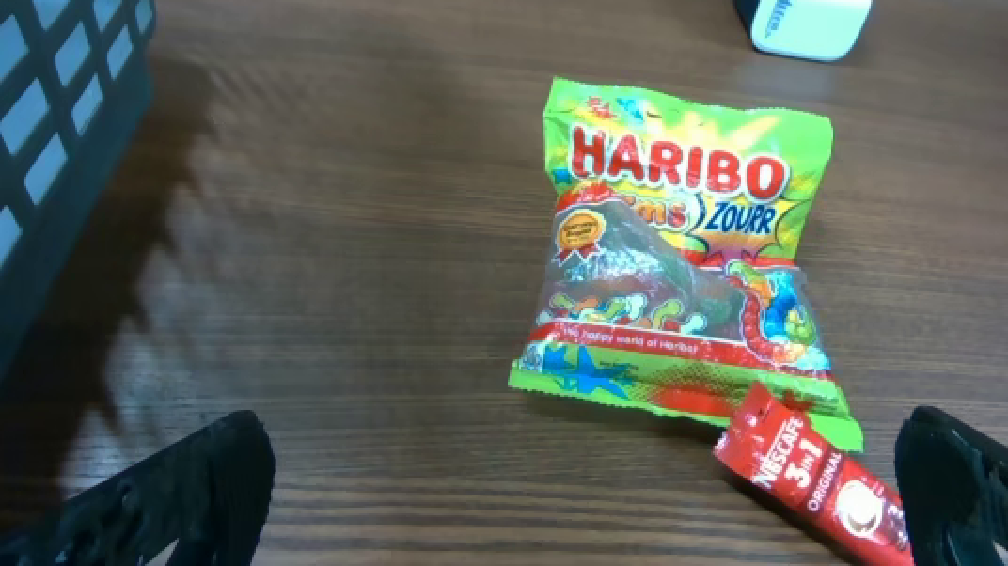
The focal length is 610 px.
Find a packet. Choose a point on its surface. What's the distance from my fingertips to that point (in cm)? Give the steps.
Where the fingertips would meet: pixel (583, 445), depth ≈ 9.5 cm
Packet: pixel (771, 450), depth ≈ 22.3 cm
Forward = object depth - fingertip depth = 22.3 - 9.5 = 12.8 cm
Right of the fingertips ≈ 6.8 cm
Down from the fingertips ≈ 4.7 cm
Distance = sqrt(forward^2 + right^2 + down^2) = sqrt(12.8^2 + 6.8^2 + 4.7^2) = 15.2 cm
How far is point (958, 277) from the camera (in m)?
0.345
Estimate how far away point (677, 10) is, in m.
0.495
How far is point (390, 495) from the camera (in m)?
0.208
